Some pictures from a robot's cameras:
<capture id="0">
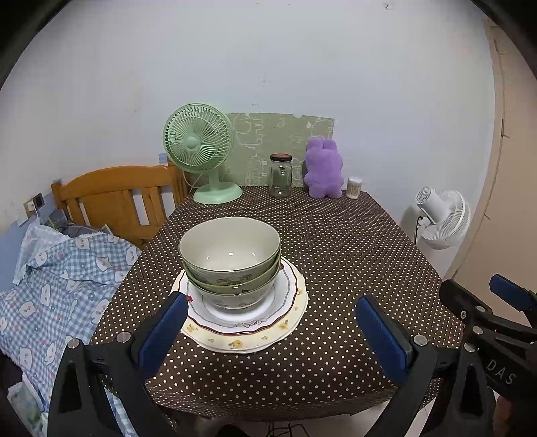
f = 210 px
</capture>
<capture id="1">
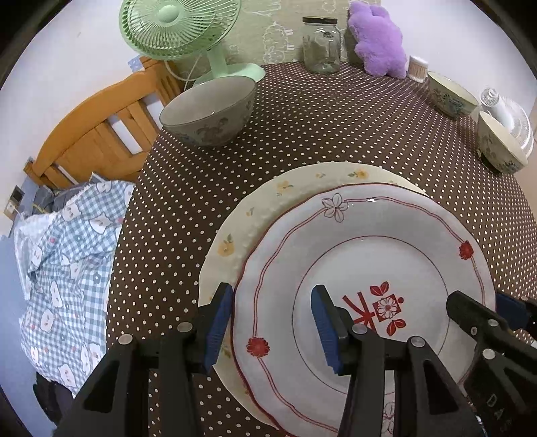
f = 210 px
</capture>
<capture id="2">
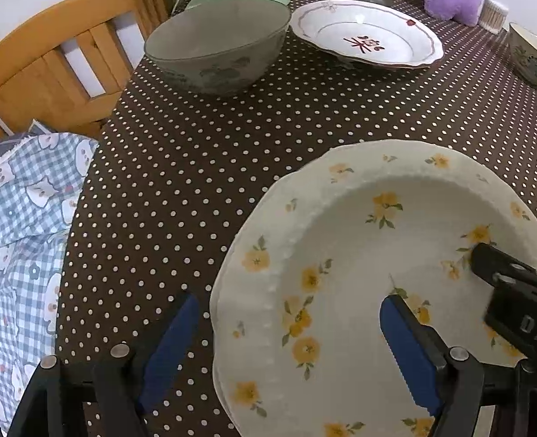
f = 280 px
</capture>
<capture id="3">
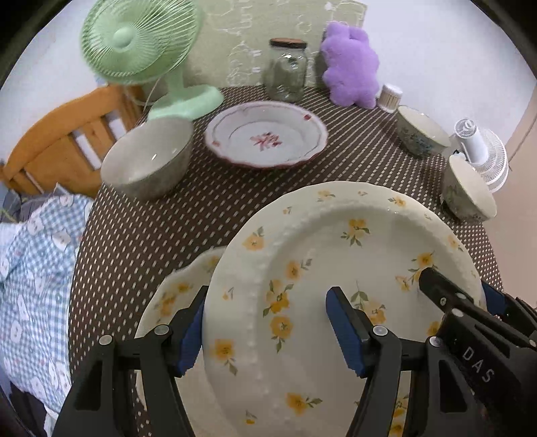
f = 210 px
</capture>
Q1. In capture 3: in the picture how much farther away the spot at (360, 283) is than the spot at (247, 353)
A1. About 4.6cm further away.

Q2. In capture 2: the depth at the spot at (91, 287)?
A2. About 16.6cm.

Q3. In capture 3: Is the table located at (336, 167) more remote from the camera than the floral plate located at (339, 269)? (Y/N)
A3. Y

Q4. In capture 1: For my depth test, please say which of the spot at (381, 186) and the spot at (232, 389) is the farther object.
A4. That would be the spot at (381, 186).

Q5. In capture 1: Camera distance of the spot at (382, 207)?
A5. 13.1cm, roughly.

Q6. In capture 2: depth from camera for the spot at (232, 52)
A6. The camera is 15.7cm from the spot at (232, 52).

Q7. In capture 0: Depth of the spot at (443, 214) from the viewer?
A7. 62.8cm or so.

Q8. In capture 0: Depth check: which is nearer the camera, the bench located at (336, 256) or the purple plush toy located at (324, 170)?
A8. The closer one is the bench.

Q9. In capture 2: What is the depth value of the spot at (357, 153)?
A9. About 14.4cm.

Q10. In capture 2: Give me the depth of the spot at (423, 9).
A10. Its depth is about 32.8cm.

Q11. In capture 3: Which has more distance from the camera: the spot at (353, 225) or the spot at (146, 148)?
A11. Farther: the spot at (146, 148)

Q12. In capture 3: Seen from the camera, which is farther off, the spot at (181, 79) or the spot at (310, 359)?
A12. The farther one is the spot at (181, 79).

